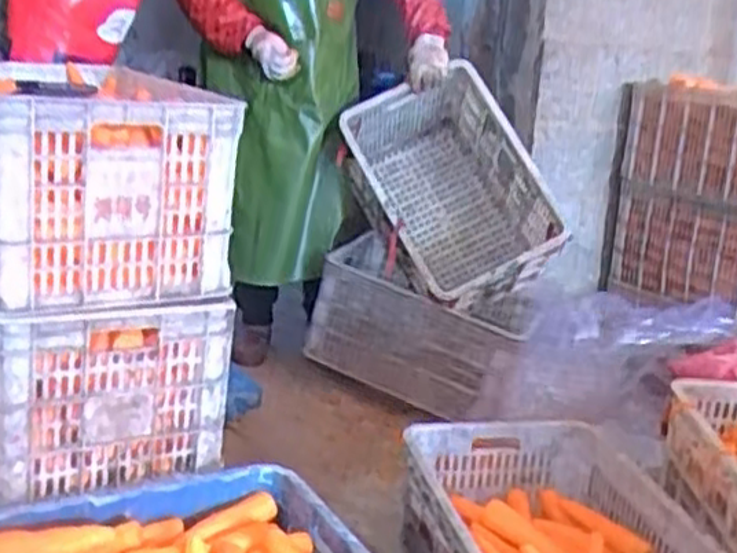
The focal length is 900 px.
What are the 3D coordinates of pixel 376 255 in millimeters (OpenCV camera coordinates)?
(20, -56, 2360)

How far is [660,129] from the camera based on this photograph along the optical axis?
231.2 centimetres

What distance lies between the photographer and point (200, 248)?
1.28 meters

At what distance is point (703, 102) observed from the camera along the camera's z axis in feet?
7.21

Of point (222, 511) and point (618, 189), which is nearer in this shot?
point (222, 511)

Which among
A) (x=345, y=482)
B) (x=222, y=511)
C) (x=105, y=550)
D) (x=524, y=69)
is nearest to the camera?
(x=105, y=550)

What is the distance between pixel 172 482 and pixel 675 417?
89.2 cm

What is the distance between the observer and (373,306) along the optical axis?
2198mm

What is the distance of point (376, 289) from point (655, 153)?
86.9 centimetres

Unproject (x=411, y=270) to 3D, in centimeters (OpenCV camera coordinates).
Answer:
(10.4, -1.5, 215.2)

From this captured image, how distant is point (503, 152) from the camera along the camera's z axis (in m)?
2.29

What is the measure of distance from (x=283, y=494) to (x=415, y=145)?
1.43 meters

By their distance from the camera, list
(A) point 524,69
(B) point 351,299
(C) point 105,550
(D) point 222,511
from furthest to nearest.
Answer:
(A) point 524,69
(B) point 351,299
(D) point 222,511
(C) point 105,550

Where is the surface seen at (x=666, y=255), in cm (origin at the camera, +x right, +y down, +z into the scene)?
(80.5, -5.8, 243.9)

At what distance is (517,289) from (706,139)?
0.59 metres

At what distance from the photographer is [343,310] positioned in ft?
7.26

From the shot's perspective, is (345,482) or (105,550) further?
(345,482)

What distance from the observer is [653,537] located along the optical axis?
1391 mm

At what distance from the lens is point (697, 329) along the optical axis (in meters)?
2.24

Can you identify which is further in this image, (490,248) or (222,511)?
(490,248)

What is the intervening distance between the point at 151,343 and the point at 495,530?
0.61 metres

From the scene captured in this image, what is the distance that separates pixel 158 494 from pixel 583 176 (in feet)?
6.07

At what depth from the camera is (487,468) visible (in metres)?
1.58
